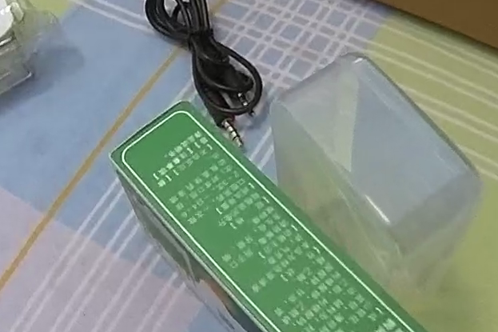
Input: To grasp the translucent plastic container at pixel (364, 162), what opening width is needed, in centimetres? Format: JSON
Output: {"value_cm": 6.0}
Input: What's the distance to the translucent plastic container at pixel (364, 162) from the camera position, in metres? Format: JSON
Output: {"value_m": 0.143}
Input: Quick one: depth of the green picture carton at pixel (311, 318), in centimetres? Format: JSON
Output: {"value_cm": 15.3}
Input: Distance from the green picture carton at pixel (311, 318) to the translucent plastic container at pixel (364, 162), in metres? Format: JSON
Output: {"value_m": 0.042}
